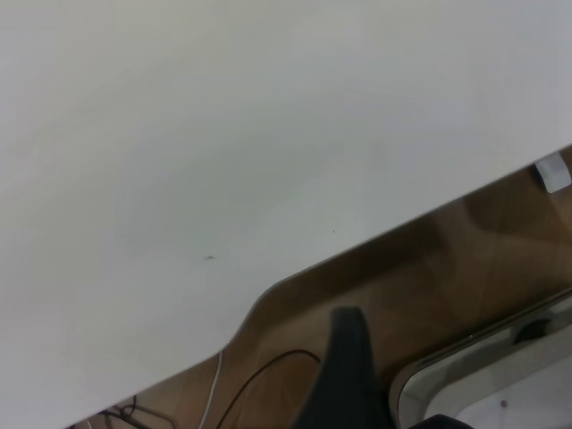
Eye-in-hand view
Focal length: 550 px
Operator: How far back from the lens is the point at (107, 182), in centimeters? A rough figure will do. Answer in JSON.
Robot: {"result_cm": 37}
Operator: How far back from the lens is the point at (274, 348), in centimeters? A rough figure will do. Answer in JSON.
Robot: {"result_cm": 106}
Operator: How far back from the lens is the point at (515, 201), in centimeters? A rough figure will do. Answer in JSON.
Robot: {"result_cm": 112}
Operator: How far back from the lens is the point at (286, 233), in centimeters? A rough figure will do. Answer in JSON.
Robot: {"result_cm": 37}
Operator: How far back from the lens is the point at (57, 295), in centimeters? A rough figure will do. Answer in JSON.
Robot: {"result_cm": 36}
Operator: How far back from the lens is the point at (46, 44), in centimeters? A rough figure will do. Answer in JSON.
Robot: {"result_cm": 38}
